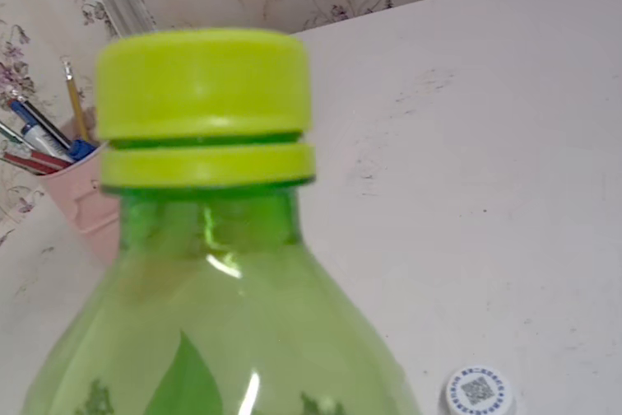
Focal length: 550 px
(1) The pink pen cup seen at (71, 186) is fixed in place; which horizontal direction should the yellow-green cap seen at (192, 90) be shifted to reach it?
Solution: left
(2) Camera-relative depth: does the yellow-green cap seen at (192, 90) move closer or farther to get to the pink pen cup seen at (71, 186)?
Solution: farther
